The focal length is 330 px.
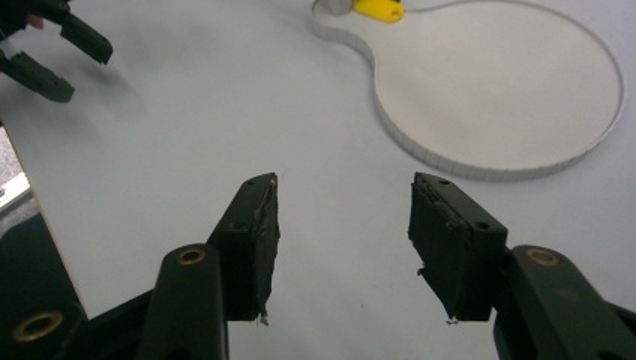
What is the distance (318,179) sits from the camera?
0.781ft

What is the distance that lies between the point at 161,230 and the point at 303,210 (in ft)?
0.35

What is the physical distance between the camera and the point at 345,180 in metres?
0.23

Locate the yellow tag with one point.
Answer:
(380, 8)

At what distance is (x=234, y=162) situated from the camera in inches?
10.08

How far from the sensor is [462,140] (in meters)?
0.22

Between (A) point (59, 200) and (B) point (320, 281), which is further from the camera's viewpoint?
(A) point (59, 200)

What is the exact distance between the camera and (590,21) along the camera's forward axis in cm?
26.4

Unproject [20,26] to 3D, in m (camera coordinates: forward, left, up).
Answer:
(0.278, 0.254, 0.131)

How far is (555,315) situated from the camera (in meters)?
0.05

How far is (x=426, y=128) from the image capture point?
0.23 meters

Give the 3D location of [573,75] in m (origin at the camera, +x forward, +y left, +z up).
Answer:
(0.234, -0.186, 0.075)

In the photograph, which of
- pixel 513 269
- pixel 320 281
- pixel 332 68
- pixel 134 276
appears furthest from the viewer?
pixel 332 68

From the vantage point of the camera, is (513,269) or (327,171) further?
(327,171)

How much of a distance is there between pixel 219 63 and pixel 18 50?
258 millimetres

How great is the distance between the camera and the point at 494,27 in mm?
267

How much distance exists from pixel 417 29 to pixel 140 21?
0.30m

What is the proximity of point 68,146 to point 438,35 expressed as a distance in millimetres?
340
